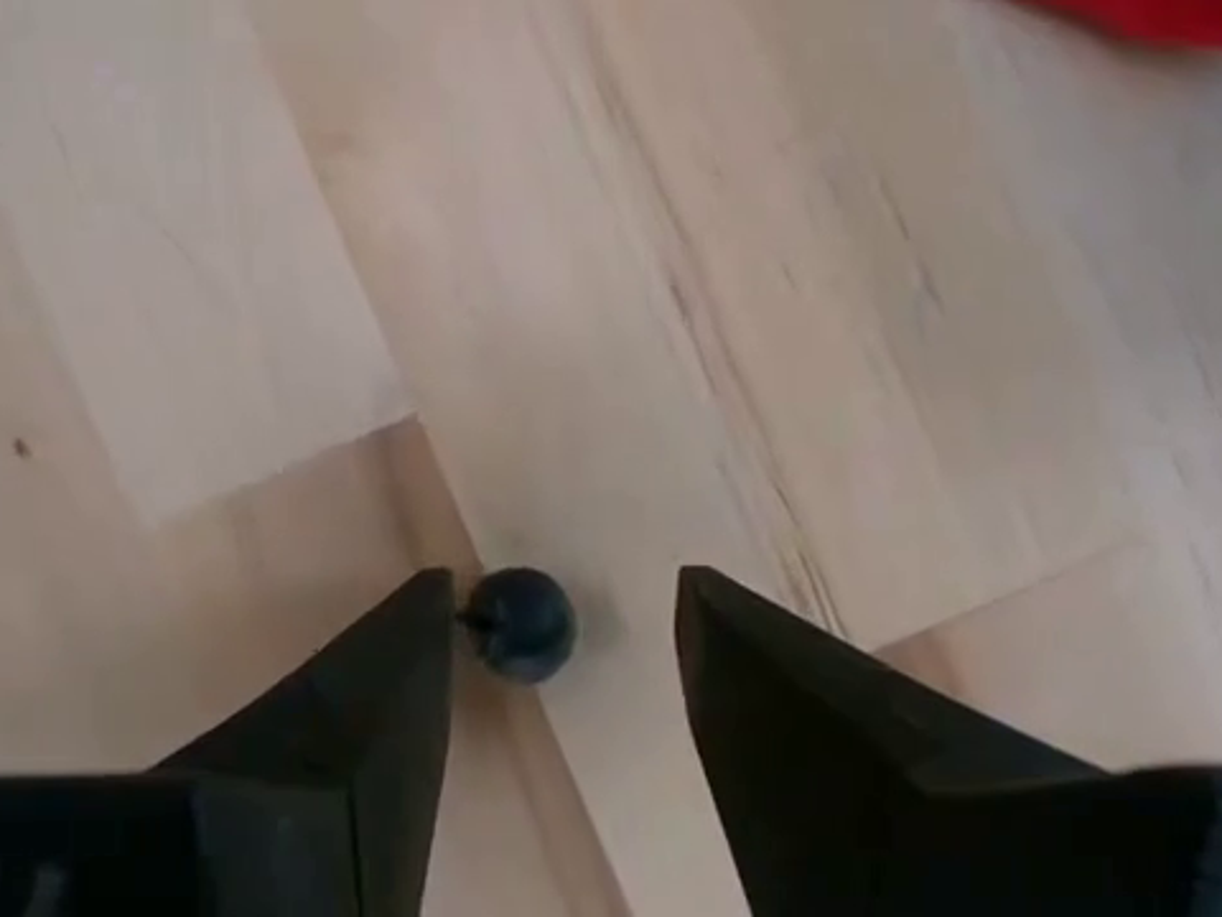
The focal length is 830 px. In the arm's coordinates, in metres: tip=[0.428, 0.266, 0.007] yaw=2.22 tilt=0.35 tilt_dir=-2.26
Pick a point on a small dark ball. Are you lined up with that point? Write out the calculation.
Small dark ball: pixel (520, 625)
Spot straight below the gripper: (577, 598)
Error right in the picture ≈ -0.007 m
Error up in the picture ≈ -0.003 m
Picture right, in the arm's axes = (cos(yaw), sin(yaw)) = (cos(2.22), sin(2.22)) = (-0.605, 0.797)
Picture up, in the arm's axes = (-sin(yaw), cos(yaw)) = (-0.797, -0.605)
Move = error right × picture right + error up × picture up = -0.007 × (-0.605, 0.797) + (-0.003) × (-0.797, -0.605) = (0.007, -0.004) m
New position = tip + move = (0.428, 0.266) + (0.007, -0.004) = (0.435, 0.262) m
Distance to move = √(0.007² + (-0.004)²) = 0.008 m
Lined up (within 0.02 m)? 0.008 < 0.02, so yes
